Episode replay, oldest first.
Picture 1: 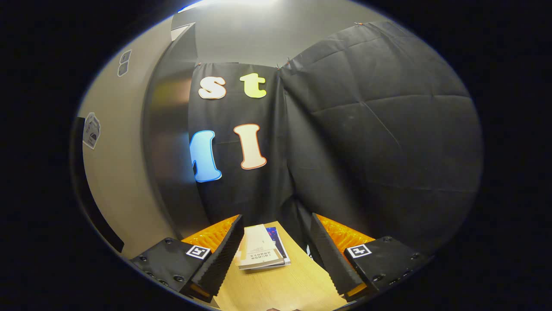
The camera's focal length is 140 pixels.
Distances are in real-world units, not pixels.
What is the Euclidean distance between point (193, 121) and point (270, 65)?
36.8 in.

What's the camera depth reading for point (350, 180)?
22.0 in.

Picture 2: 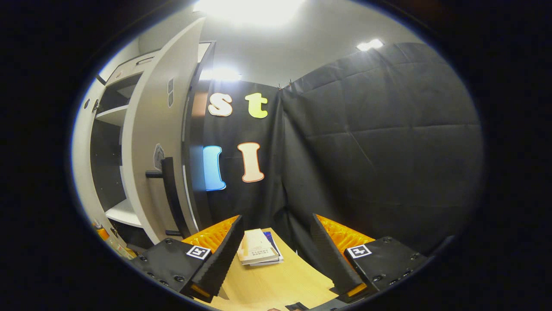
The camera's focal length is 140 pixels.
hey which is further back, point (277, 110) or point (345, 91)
Point (277, 110).

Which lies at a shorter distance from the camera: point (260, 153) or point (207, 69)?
Point (207, 69).

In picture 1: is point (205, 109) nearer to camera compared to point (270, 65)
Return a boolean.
True

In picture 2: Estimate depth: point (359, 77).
20.4 in.

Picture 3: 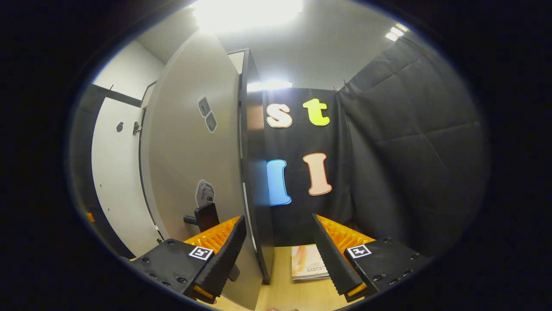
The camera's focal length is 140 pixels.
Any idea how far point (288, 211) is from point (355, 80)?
45.2 in.

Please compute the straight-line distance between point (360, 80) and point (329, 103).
15.5 in.

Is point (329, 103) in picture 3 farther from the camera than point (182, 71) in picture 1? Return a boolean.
True

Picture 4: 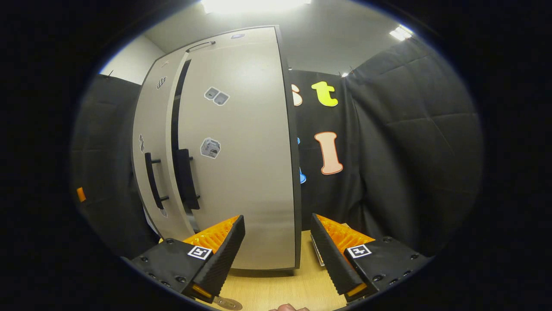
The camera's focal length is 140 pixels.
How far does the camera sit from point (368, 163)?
30.8 in.

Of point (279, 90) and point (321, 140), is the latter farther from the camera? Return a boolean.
True

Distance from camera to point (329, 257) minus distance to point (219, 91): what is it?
-6.7 in.

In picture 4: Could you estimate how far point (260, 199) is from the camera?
11.0 in.

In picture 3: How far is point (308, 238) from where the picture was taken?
31.0 in.

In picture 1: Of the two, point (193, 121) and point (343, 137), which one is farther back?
Point (193, 121).

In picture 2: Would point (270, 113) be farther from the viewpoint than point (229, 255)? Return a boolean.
True

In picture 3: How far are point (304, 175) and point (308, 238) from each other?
20.0 in.

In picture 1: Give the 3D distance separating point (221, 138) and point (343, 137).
25.8 in.

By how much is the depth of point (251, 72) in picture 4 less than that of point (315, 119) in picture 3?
29.1 in.

